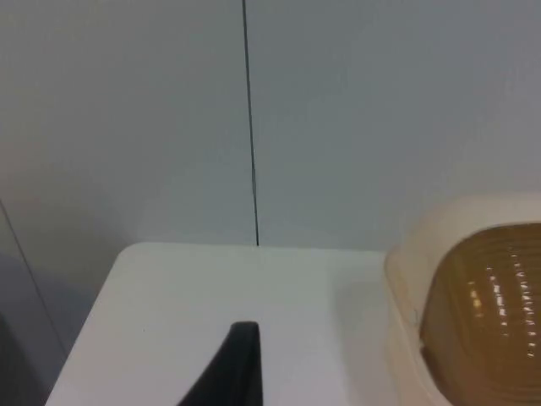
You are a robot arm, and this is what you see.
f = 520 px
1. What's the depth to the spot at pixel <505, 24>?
Around 22.3in
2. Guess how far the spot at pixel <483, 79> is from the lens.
Around 24.0in
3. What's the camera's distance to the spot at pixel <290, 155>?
Around 27.3in
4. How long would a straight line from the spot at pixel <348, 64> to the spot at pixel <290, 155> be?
Around 5.7in
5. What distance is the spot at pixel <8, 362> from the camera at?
Around 41.0in
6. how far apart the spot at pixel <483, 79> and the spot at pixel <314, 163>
Around 8.9in
